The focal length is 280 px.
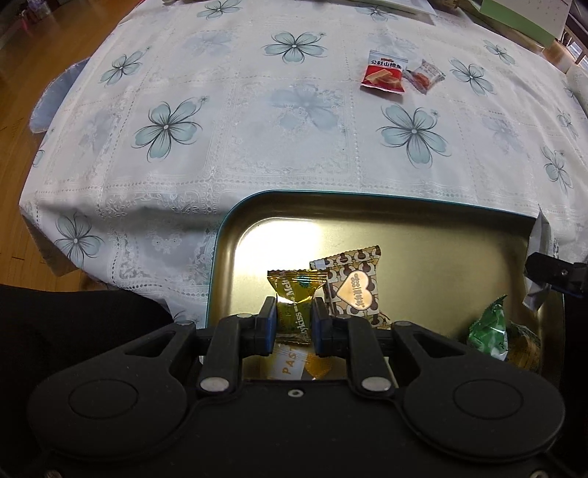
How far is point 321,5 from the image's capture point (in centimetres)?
31.5

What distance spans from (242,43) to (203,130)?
0.154 meters

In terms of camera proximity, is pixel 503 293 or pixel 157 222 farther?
pixel 157 222

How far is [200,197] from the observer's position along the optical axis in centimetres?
22.3

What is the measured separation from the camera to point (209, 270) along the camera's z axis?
0.248 meters

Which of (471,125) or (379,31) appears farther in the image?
(379,31)

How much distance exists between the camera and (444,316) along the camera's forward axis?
0.194 m

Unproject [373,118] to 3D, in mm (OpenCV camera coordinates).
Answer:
(77, -122, 249)

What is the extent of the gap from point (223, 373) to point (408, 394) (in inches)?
1.86

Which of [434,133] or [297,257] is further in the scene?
[434,133]

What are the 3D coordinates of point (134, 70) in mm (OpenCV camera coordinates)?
(-223, -232, 275)

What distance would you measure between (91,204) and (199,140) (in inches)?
5.24

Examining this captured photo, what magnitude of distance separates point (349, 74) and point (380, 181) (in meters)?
0.142

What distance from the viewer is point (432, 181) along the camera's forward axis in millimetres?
230

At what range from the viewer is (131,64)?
0.280m

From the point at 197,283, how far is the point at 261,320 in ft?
0.551

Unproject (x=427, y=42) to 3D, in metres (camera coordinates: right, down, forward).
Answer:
(0.196, -0.296, 0.298)

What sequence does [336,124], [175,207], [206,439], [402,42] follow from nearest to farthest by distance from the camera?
[206,439] < [175,207] < [336,124] < [402,42]

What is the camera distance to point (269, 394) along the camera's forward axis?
5.8 cm

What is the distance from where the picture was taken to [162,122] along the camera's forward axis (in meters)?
0.247

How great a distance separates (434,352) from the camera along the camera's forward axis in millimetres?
79

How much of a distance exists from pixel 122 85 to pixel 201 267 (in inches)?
10.59

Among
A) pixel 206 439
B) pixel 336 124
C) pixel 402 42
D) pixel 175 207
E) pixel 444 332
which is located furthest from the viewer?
pixel 402 42
